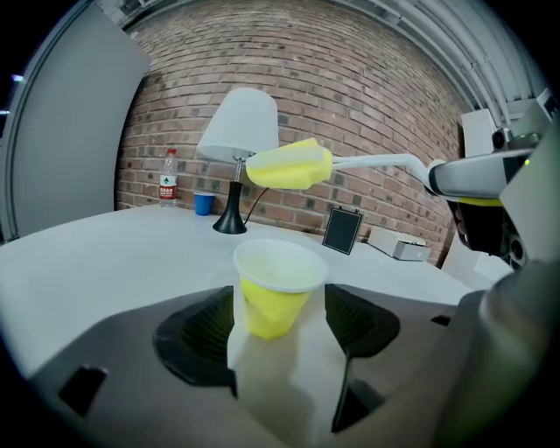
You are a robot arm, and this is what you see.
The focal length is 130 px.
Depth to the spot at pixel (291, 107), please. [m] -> 0.405
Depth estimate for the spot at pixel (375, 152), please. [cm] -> 45.3
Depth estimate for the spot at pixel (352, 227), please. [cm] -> 33.1
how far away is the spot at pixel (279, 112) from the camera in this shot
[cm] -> 40.9
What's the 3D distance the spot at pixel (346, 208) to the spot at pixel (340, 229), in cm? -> 19.9
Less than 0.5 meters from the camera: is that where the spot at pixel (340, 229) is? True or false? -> true
